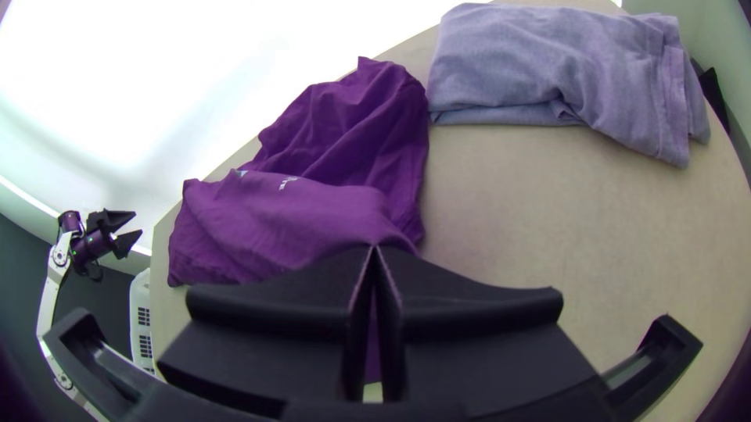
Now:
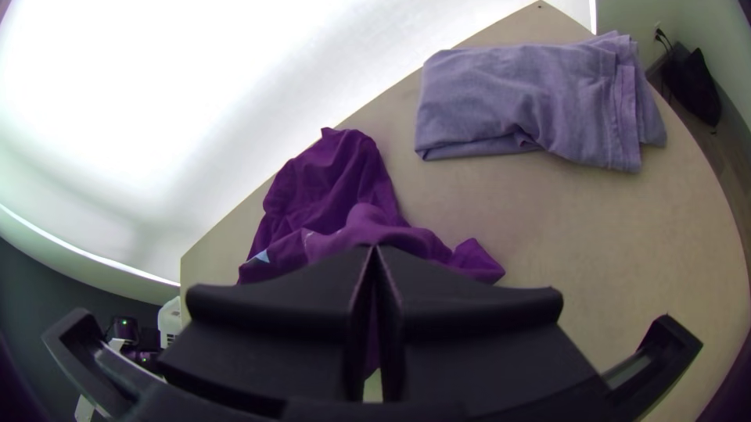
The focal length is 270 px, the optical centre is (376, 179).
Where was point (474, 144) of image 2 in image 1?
[500, 109]
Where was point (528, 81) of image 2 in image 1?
[568, 45]
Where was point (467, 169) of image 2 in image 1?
[490, 139]
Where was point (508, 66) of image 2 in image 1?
[545, 25]
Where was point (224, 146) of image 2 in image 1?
[202, 101]
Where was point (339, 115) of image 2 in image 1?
[335, 74]
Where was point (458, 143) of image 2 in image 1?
[480, 107]
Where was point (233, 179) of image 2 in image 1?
[210, 141]
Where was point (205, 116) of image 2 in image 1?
[183, 65]
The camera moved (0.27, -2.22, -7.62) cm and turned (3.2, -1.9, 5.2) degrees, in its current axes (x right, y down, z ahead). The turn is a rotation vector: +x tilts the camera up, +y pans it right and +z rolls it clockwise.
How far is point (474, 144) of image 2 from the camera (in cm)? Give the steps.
In image 1: (500, 109)
Lens distortion: too large to triangulate
Estimated depth ~ 30.7 cm
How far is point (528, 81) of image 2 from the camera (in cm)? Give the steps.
In image 1: (568, 45)
Lens distortion: too large to triangulate
Estimated depth ~ 26.2 cm
